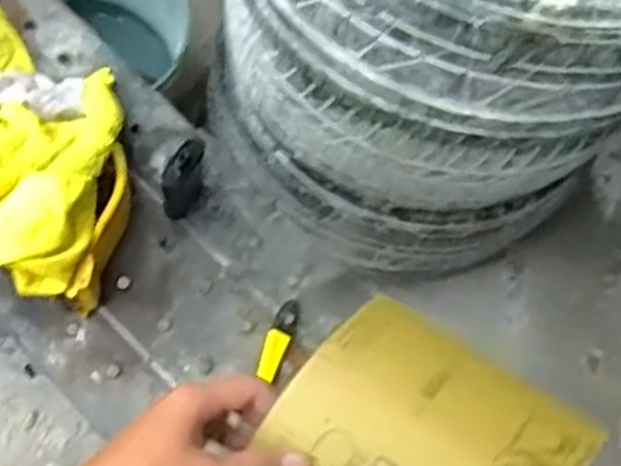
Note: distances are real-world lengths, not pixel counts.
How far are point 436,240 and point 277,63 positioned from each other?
390 millimetres

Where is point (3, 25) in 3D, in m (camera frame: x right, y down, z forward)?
(-0.291, -0.199, 0.741)

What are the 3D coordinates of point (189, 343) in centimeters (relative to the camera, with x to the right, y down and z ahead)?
(-10.3, 9.5, 68.4)

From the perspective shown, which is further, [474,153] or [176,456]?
[474,153]

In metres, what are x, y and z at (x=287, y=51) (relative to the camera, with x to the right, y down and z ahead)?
(-0.033, -0.223, 1.031)

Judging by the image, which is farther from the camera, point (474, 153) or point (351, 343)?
point (474, 153)

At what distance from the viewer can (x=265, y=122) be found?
4.026 feet

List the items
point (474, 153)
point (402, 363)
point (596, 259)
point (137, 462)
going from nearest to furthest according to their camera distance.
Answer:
point (137, 462) → point (402, 363) → point (474, 153) → point (596, 259)

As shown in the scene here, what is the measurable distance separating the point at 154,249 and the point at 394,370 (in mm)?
300

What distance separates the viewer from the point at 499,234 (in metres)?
1.33

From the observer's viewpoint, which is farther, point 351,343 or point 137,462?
point 351,343

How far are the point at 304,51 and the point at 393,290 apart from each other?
0.64 meters

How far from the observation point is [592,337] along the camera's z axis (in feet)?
5.00

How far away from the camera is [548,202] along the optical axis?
1343 mm

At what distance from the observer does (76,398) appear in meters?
0.64

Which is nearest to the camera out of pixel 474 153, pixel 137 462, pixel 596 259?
pixel 137 462

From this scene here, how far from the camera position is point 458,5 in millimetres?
818

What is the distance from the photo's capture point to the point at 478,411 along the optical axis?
45.4 centimetres

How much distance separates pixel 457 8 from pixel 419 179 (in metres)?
0.35

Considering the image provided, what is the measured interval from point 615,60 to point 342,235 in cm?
51.5

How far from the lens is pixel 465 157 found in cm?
108.4

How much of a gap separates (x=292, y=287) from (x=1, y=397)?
75.6cm

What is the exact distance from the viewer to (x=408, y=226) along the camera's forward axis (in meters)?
1.26
